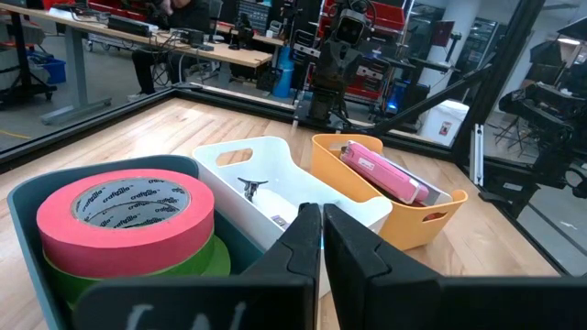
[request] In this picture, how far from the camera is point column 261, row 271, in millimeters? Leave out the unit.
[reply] 60
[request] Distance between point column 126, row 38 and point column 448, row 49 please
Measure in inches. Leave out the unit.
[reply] 148.1
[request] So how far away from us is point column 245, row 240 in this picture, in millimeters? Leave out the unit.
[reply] 271
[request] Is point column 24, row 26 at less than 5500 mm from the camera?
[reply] yes
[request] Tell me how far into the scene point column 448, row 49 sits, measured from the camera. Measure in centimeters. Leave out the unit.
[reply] 388.7
